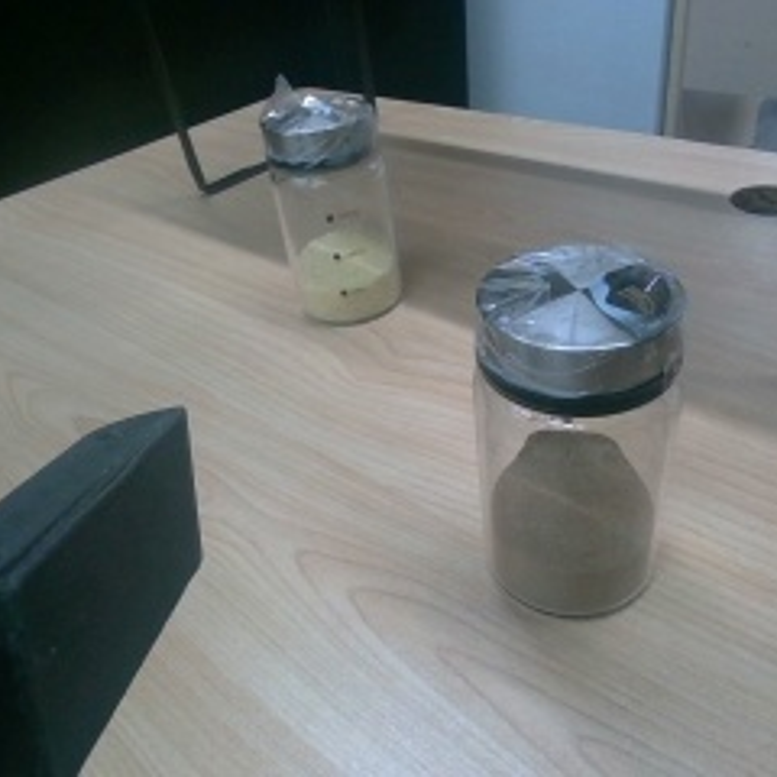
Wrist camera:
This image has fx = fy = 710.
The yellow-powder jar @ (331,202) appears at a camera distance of 38 centimeters.
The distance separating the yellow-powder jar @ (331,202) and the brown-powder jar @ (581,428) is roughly 24 centimeters.
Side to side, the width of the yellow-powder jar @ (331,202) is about 7 centimeters.
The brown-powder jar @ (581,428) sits 20 centimeters from the camera.
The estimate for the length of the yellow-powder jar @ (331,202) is 13 centimeters.
